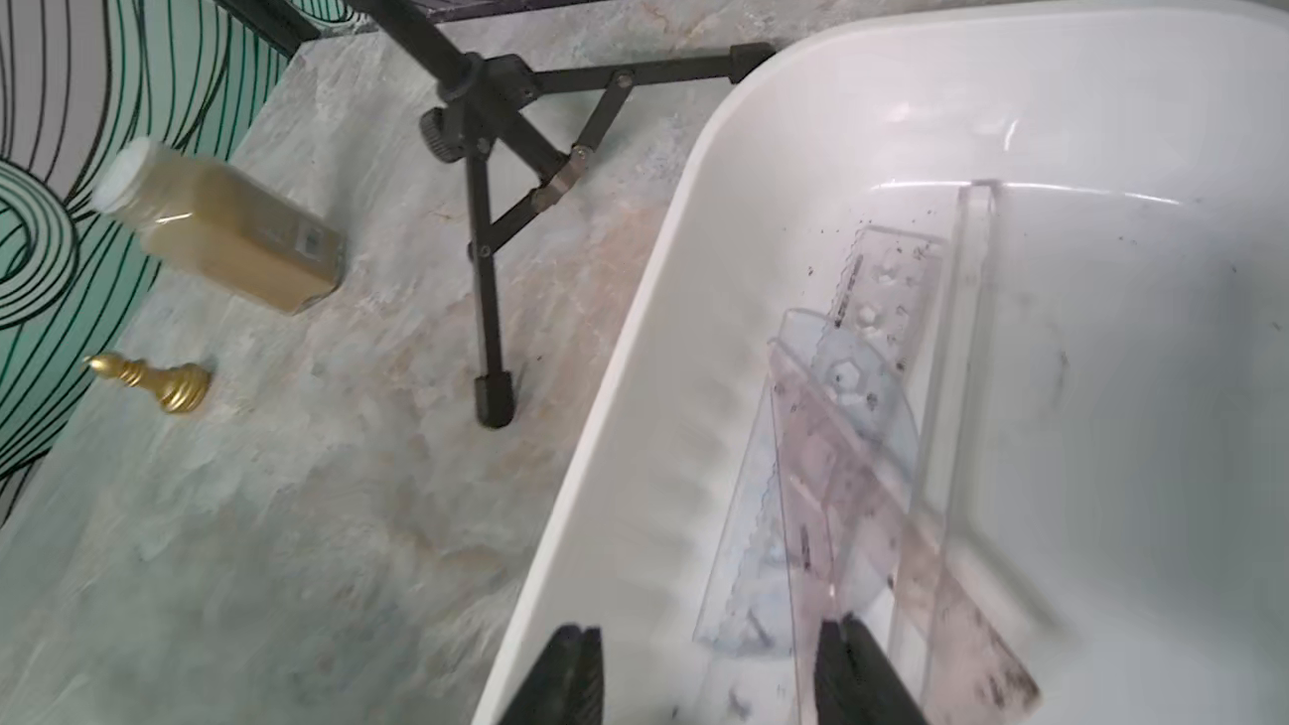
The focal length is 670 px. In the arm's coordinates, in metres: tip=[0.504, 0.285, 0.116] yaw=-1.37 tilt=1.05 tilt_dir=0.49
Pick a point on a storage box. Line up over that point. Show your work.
Storage box: at (1174, 28)
Going straight down, the gripper lands at: (886, 675)
Error right in the image ≈ 0.102 m
Error up in the image ≈ 0.131 m
Image right, in the arm's axes = (cos(yaw), sin(yaw)) = (cos(-1.37), sin(-1.37)) = (0.199, -0.980)
Image up, in the arm's axes = (-sin(yaw), cos(yaw)) = (0.980, 0.199)
Move = error right * image right + error up * image up = 0.102 * (0.199, -0.980) + 0.131 * (0.980, 0.199) = (0.149, -0.074) m
New position = tip + move = (0.504, 0.285) + (0.149, -0.074) = (0.653, 0.211) m
Distance to move = sqrt(0.149^2 + (-0.074)^2) = 0.166 m
Lined up before moving (within 0.02 m)? 0.166 >= 0.02, so no
